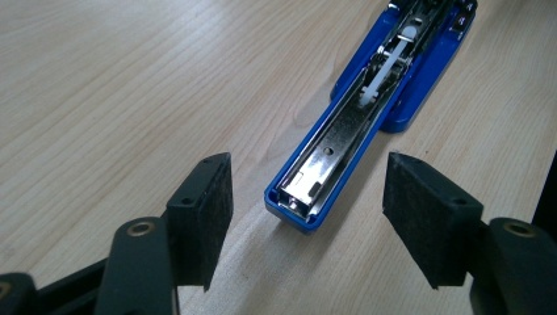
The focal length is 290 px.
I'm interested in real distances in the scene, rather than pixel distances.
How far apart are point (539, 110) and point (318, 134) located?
15.1 cm

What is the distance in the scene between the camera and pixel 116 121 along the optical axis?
175 mm

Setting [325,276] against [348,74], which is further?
[348,74]

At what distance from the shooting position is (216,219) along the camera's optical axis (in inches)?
3.32

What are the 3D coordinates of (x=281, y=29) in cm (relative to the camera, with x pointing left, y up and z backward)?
(-0.2, 9.5, -21.2)

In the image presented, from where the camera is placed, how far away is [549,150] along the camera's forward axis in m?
0.162

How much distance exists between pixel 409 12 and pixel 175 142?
16.1 cm

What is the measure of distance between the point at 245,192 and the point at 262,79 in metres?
0.080

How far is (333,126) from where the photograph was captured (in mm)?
131

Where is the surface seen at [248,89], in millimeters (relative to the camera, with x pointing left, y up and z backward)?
(19, 44, -185)

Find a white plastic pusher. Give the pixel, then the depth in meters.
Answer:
(384, 75), 0.146 meters

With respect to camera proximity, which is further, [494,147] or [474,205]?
[494,147]

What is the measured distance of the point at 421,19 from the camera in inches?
6.67

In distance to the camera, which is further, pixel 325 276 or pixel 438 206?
pixel 325 276

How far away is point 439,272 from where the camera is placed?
0.234ft

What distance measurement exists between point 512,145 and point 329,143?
119 millimetres

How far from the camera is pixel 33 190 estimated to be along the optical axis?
15.4 cm

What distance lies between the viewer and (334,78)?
0.618 ft
